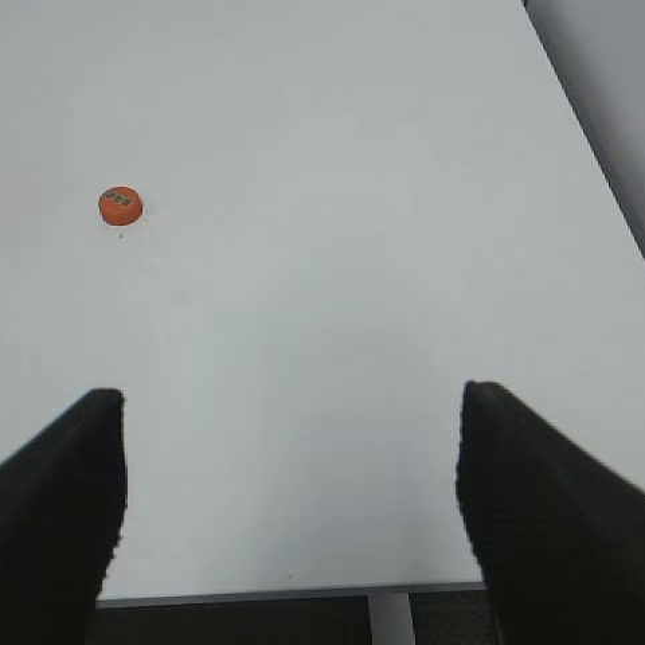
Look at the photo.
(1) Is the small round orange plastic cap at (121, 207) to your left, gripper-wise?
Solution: Yes
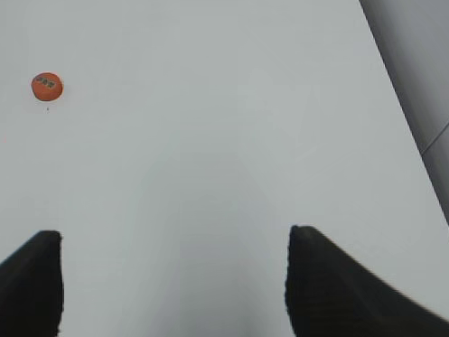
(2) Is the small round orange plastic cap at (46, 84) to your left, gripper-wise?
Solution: Yes
